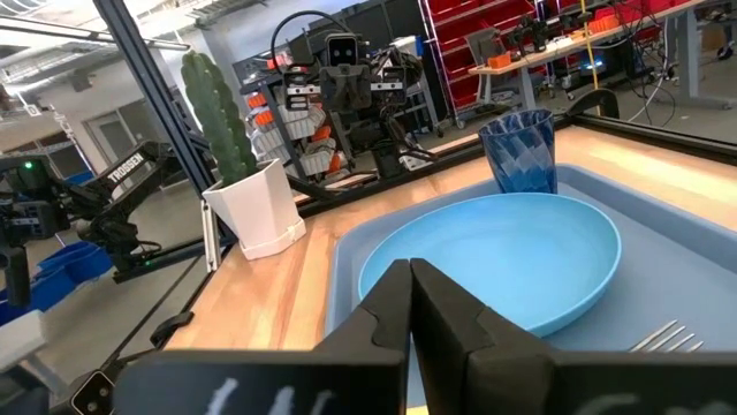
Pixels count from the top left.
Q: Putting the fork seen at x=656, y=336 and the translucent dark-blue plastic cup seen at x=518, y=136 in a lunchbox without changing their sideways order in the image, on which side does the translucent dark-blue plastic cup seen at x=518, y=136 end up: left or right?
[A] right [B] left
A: [B] left
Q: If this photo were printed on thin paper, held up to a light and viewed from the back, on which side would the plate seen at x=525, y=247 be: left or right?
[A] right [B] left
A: [B] left
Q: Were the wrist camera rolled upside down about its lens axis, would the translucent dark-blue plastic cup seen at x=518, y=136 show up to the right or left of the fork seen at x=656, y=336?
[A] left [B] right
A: [B] right
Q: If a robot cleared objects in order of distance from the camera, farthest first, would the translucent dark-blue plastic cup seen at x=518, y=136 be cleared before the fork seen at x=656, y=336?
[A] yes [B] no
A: [A] yes
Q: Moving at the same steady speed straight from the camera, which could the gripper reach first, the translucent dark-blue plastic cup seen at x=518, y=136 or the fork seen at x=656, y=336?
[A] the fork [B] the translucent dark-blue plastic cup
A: [A] the fork
